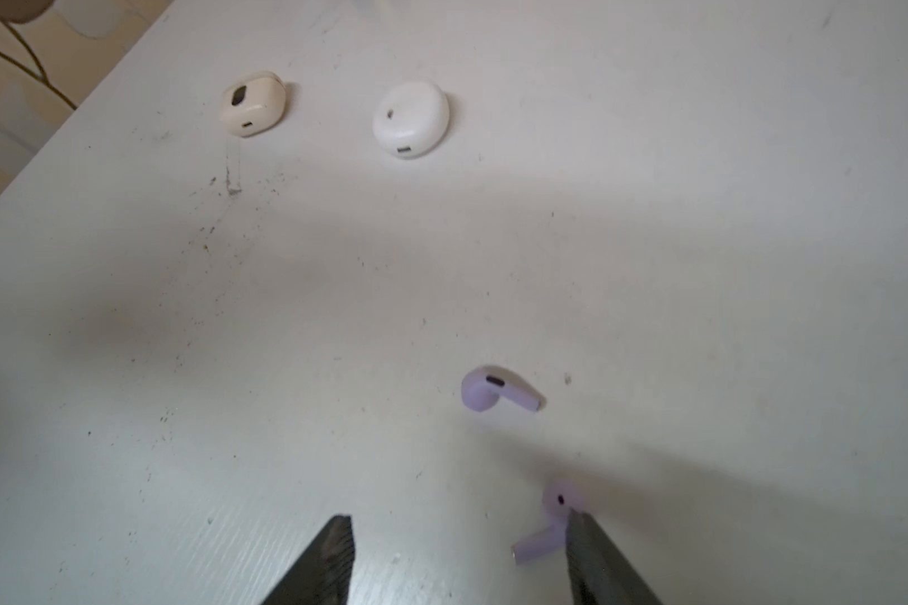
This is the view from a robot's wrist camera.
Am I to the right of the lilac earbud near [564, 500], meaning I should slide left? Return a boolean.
false
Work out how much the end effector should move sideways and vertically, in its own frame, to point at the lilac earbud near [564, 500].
right by 4.0 cm, down by 3.1 cm
